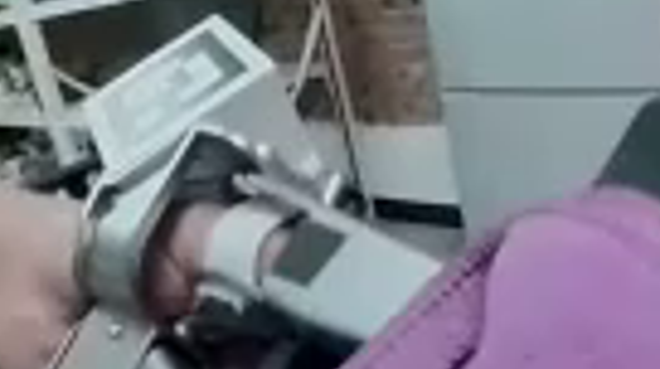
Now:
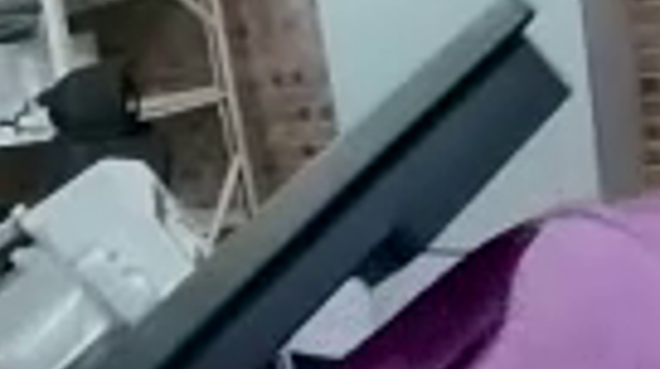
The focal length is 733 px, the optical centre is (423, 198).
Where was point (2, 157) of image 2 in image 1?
[95, 19]
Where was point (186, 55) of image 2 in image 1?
out of view
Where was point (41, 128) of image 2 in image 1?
out of view
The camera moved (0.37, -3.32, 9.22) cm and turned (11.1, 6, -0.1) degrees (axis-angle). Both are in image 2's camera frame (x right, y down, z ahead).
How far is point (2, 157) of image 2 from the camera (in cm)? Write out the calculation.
Same point in image 1: (95, 19)
Lens distortion: too large to triangulate
Depth: about 269.0 cm
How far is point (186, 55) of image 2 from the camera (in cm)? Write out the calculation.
Same point in image 1: out of view, so can't triangulate
Depth: about 224.4 cm
